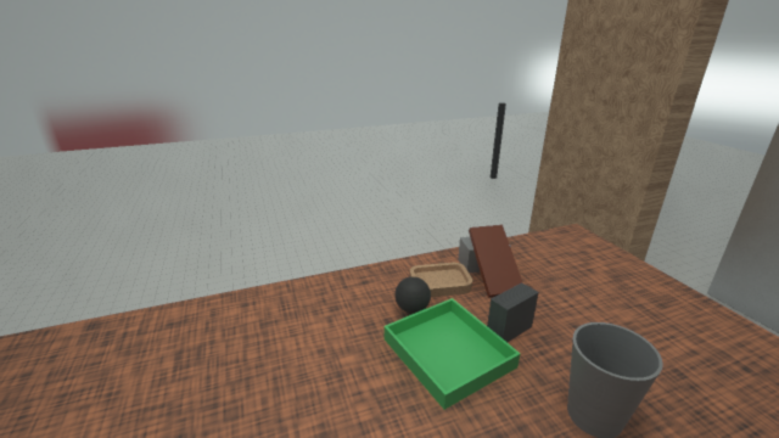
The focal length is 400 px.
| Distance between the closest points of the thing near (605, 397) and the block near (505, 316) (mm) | 99 |
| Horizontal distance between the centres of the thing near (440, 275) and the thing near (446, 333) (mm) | 166 |
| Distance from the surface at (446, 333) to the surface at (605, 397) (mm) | 224 |
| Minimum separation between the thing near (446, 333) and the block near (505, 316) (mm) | 9 |
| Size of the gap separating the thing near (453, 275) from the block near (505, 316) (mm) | 86 |
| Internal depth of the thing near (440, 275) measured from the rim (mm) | 11 |
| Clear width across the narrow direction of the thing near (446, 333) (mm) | 117 |
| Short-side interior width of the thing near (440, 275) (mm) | 59 |
